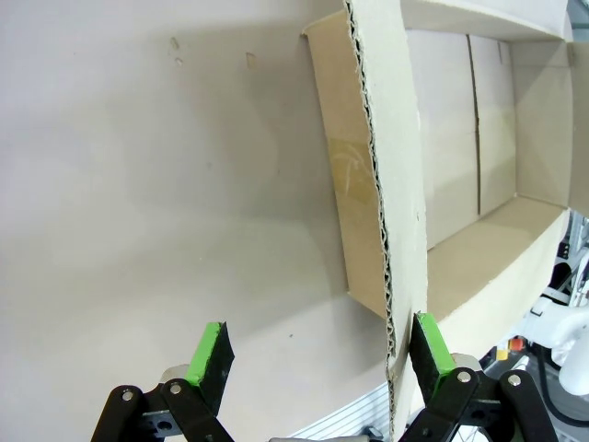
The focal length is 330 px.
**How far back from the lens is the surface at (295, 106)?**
About 254 millimetres.

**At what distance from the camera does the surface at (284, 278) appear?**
About 292 millimetres.

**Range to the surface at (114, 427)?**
About 72 millimetres.

